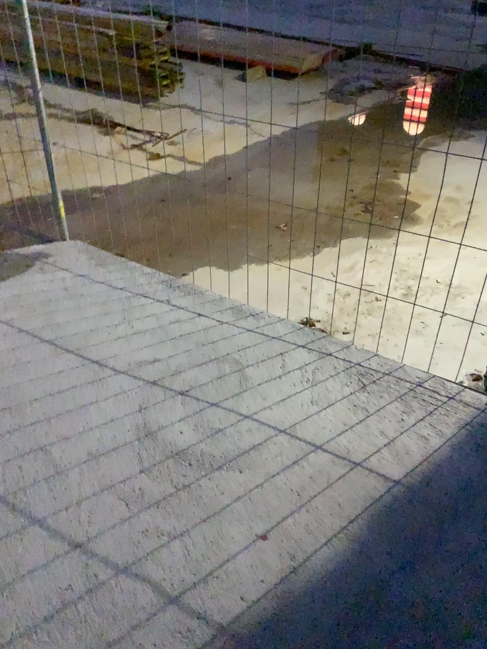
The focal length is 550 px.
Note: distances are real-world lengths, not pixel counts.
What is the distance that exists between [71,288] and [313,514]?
1.66 metres

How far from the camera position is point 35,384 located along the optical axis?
6.89 feet

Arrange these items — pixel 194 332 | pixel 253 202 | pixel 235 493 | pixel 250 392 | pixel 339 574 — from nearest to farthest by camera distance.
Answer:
pixel 339 574 → pixel 235 493 → pixel 250 392 → pixel 194 332 → pixel 253 202

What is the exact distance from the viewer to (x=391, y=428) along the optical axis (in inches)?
72.4

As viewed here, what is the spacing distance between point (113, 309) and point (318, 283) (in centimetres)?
115

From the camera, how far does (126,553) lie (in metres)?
1.51

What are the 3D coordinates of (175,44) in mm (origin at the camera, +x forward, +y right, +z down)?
(2046, -254, -1049)

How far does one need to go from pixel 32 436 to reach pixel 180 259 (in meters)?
1.69

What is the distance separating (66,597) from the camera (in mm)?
1428

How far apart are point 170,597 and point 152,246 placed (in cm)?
241

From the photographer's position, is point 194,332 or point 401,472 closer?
point 401,472

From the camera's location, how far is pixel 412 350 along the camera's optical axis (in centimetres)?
259

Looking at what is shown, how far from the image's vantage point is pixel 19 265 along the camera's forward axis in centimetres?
295

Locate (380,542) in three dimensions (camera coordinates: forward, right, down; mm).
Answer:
(1499, 371, 590)

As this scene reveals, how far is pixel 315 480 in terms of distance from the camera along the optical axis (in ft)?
5.51

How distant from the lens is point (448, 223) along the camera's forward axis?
3.61m

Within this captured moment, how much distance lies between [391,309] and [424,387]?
852 mm

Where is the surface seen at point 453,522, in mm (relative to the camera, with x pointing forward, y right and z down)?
(1541, 583, 549)

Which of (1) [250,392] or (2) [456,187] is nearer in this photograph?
(1) [250,392]

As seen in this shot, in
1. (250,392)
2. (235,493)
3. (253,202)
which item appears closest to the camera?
(235,493)

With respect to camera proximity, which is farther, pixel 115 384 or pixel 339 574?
pixel 115 384

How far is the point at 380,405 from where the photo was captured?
193cm

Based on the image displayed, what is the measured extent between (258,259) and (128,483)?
6.17 ft
